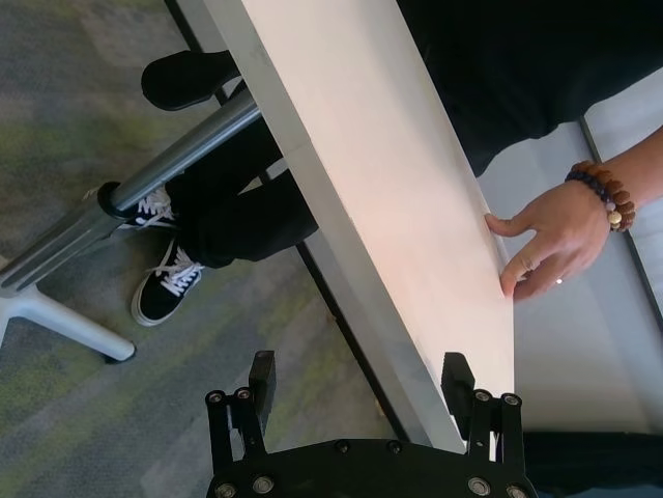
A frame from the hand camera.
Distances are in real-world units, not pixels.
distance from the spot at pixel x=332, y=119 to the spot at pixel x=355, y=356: 152 cm
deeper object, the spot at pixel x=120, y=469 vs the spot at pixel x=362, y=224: the spot at pixel x=120, y=469
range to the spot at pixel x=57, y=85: 96 cm
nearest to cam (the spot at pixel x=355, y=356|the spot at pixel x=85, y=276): the spot at pixel x=85, y=276
